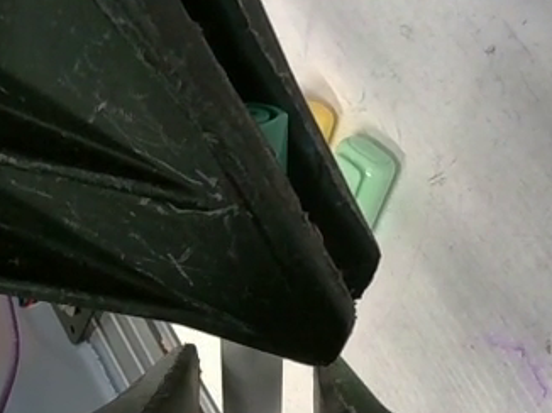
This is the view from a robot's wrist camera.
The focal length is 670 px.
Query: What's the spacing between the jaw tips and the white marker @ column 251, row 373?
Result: The white marker @ column 251, row 373 lies roughly 12 millimetres from the fingertips.
